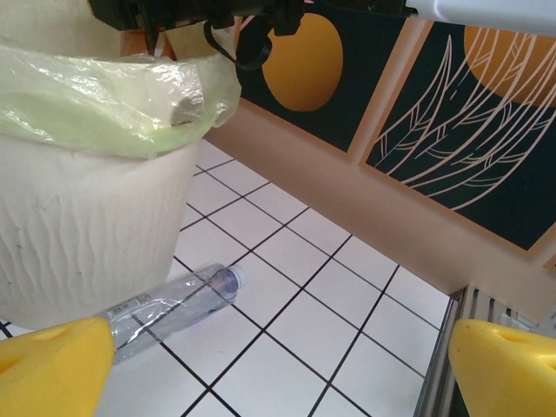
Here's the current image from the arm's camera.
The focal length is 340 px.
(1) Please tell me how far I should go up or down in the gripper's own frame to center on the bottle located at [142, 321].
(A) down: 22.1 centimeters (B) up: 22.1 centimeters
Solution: A
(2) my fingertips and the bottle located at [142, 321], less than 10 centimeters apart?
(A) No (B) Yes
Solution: A
